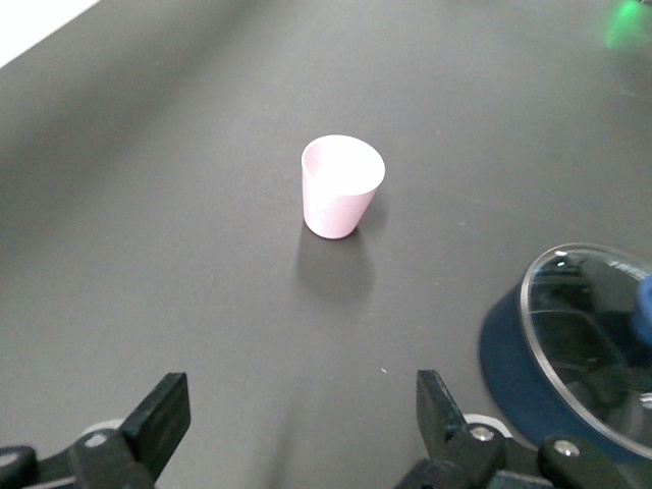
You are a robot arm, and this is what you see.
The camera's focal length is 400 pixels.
range to the spot at (181, 271):
0.360 m
the spot at (564, 181) depth from viewpoint:
0.519 m
the spot at (545, 42) vs the spot at (569, 400) nearer camera:
the spot at (569, 400)
dist the spot at (569, 400) to the spot at (383, 157):
0.327 m
estimated depth of the spot at (117, 317):
0.328 m
spatial distance the spot at (181, 271) to the spot at (545, 42):
0.778 m
lens-to-spot at (383, 157) distance:
0.489 m
camera range to the spot at (23, 29):
0.503 m
